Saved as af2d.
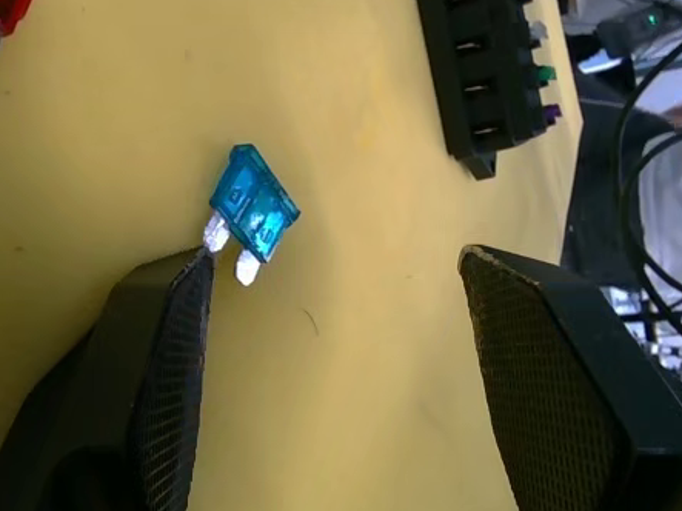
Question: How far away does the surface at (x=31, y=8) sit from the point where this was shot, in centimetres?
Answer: 7.4 centimeters

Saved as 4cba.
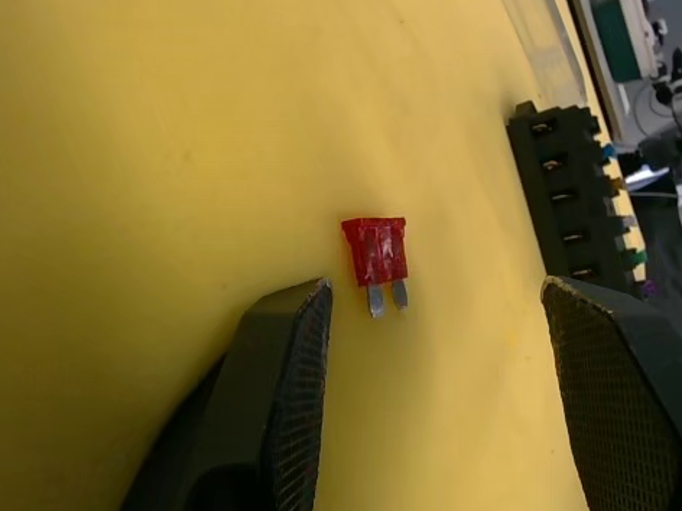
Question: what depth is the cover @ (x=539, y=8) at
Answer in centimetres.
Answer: 30.4 centimeters

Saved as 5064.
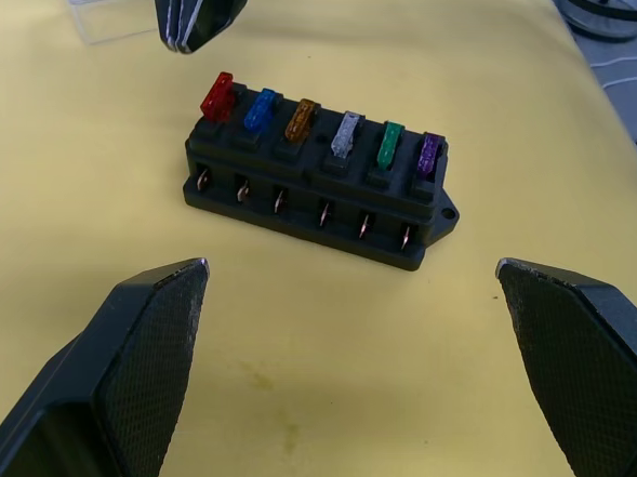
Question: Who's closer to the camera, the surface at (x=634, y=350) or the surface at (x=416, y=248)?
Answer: the surface at (x=634, y=350)

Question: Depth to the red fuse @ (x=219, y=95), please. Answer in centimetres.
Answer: 15.8 centimeters

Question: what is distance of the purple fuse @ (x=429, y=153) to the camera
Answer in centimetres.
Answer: 15.0 centimeters

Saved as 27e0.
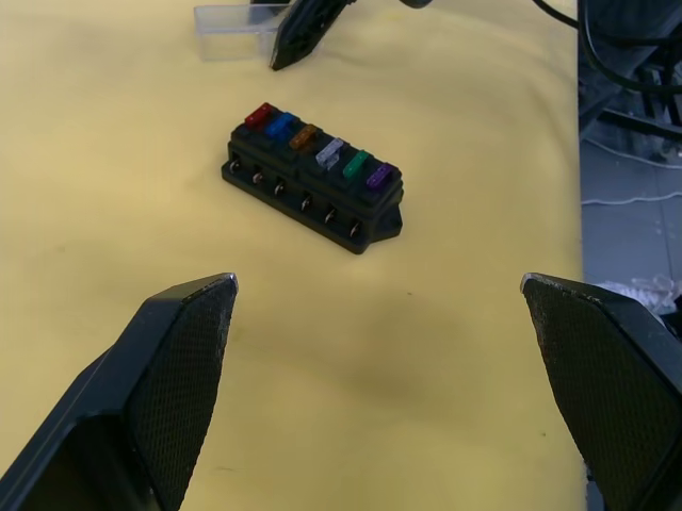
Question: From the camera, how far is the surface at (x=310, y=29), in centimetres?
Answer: 27.8 centimeters

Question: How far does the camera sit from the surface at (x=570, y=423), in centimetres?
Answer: 8.1 centimeters

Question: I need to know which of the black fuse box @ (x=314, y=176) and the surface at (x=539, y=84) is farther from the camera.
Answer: the surface at (x=539, y=84)

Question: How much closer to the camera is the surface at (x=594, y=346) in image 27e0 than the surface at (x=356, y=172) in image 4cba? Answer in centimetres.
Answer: 4.9 centimeters

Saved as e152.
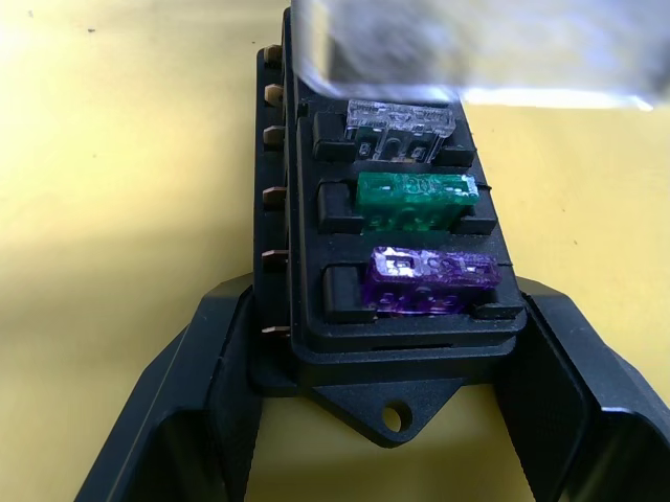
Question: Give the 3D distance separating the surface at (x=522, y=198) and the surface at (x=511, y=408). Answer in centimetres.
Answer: 6.4 centimeters

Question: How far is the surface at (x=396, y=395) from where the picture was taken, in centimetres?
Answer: 7.6 centimeters

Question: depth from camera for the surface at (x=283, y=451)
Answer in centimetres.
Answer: 8.1 centimeters

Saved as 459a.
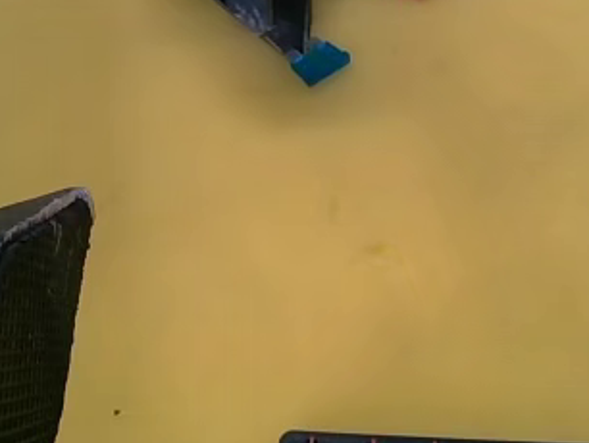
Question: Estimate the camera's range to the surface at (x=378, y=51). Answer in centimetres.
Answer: 27.6 centimeters

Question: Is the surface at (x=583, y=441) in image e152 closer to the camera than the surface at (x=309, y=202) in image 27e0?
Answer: yes

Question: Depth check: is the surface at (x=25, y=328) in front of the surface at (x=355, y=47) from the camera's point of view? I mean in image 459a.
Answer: yes

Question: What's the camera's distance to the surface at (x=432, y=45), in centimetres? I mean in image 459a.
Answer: 27.7 centimeters

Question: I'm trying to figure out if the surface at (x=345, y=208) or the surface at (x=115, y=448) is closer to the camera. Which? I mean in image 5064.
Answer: the surface at (x=115, y=448)

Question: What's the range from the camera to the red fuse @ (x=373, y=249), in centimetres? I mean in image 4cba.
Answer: 11.5 centimeters

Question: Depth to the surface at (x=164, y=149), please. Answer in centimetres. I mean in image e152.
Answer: 12.2 centimeters

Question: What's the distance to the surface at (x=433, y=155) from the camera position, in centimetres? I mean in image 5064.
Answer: 15.0 centimeters

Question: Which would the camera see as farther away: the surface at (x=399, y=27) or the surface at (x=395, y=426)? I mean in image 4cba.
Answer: the surface at (x=399, y=27)

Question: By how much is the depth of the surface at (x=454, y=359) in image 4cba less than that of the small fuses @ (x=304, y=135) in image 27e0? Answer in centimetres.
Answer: 8.2 centimeters

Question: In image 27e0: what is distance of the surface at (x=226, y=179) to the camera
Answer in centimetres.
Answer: 23.7 centimeters

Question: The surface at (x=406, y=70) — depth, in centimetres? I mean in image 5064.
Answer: 23.9 centimeters

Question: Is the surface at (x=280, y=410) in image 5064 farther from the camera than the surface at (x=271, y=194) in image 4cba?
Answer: yes

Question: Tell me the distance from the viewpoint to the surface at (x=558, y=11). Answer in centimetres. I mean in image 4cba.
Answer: 31.0 centimeters

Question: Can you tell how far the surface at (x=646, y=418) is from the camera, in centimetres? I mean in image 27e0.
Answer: 6.0 centimeters

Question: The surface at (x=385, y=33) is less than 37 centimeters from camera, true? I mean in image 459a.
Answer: yes

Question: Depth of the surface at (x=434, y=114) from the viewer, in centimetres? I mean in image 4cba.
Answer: 16.9 centimeters

